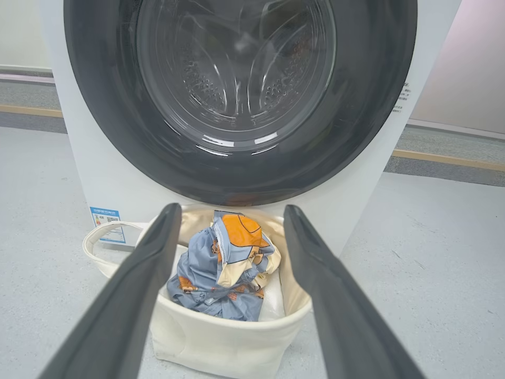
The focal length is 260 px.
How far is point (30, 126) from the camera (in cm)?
134.2
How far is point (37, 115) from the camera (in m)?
1.331
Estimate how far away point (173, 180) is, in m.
0.490
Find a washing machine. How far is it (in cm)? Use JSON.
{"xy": [238, 100], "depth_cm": 47.6}
